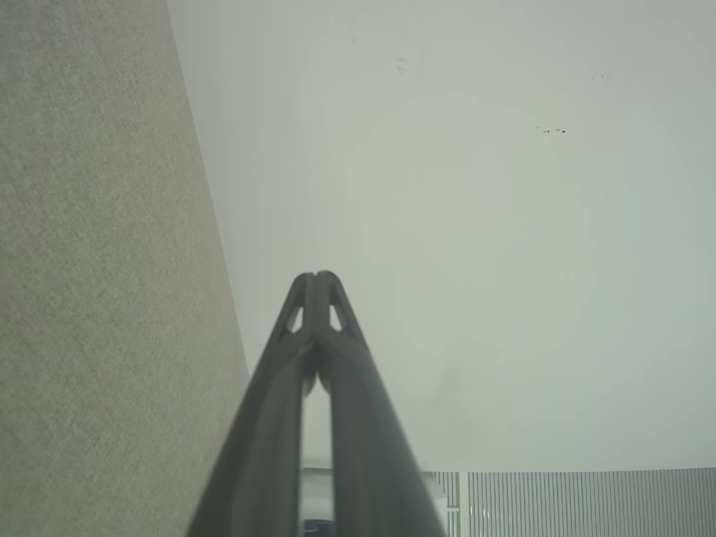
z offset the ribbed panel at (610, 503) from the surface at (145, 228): 35.9 inches
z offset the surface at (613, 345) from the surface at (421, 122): 12.8 inches
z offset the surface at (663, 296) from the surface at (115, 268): 23.7 inches
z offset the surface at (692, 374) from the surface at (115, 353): 28.9 inches
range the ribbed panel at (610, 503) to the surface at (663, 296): 29.5 inches
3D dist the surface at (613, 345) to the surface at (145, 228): 40.3 inches
